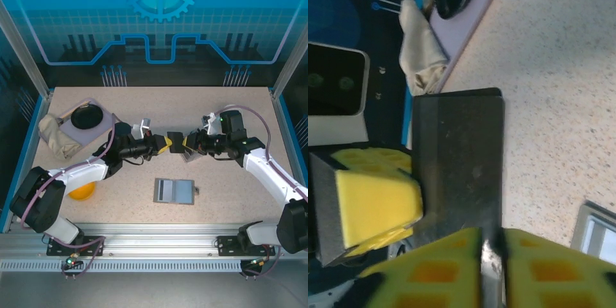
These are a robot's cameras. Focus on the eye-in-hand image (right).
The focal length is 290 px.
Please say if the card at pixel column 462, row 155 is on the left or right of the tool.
My answer: left.
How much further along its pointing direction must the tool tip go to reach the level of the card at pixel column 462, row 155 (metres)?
The card at pixel column 462, row 155 is 0.025 metres ahead.
